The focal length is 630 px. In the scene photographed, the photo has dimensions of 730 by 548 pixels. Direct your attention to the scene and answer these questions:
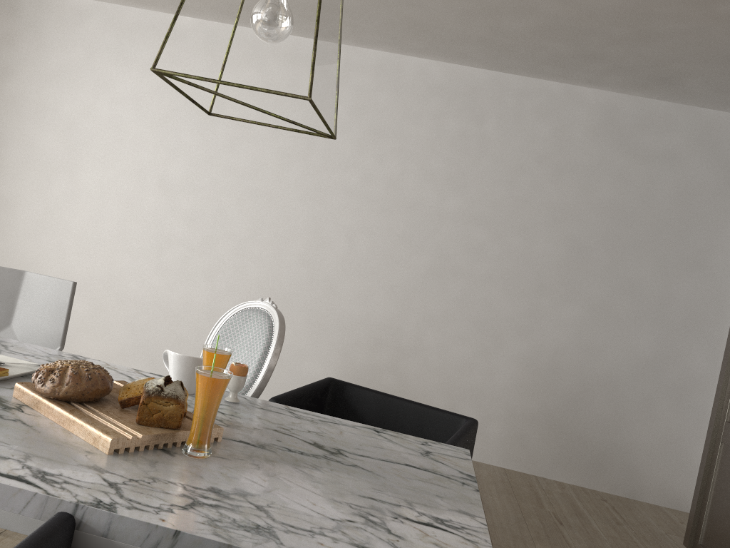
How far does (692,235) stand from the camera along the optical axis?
12.4 ft

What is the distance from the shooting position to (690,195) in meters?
3.78

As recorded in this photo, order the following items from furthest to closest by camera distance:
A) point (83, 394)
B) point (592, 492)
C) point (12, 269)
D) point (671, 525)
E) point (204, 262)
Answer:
point (204, 262) > point (592, 492) > point (671, 525) > point (12, 269) > point (83, 394)

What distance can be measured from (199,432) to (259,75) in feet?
10.9

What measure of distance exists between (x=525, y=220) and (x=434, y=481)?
2.77 m

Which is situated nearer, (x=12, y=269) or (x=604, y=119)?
(x=12, y=269)

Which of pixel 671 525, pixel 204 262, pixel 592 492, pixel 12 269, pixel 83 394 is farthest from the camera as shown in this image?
pixel 204 262

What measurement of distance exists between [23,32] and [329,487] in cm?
429

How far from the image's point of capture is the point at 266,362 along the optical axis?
2.03 meters

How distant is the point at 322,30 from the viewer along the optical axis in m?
1.19

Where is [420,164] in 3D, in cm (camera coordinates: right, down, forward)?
(35, -68, 395)

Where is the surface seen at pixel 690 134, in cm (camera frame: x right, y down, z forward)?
(195, -83, 378)

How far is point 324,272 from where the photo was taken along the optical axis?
13.1 ft

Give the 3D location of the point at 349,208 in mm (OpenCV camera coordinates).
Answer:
(-97, -412, 3990)

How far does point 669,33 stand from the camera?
2.95 metres

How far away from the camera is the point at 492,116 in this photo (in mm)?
3906

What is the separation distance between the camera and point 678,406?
3.76 metres

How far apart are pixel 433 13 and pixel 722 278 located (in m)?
2.29

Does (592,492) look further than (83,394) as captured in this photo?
Yes

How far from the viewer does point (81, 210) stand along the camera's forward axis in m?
4.17

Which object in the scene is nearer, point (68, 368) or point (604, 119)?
point (68, 368)

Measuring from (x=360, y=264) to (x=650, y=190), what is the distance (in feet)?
5.93

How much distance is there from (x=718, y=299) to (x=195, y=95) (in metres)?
3.47
